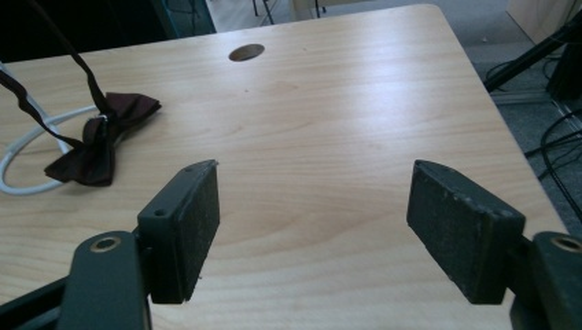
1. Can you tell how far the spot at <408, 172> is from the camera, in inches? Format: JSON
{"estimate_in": 8.1}
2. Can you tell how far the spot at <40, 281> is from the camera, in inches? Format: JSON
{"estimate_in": 7.9}
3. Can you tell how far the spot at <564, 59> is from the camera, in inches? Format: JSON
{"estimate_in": 42.6}
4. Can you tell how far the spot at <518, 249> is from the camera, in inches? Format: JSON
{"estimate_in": 2.7}
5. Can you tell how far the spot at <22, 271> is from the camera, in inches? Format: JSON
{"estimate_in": 8.3}
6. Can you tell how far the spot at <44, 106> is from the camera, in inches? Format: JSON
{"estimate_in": 16.0}
